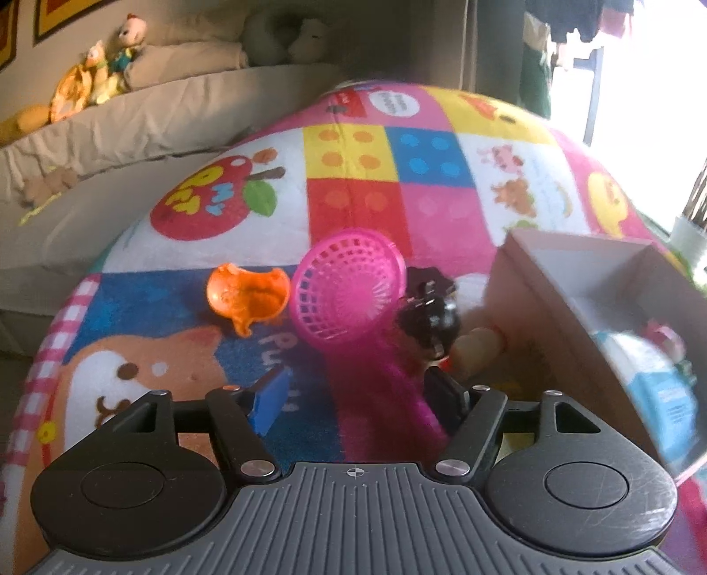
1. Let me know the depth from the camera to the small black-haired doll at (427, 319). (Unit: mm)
152 mm.
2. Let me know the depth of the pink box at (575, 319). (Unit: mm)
143 mm.
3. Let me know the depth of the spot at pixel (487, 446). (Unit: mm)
67 mm.
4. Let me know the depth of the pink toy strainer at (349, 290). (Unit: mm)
216 mm.
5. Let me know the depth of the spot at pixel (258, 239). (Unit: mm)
280 mm.
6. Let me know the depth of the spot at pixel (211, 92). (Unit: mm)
857 mm.
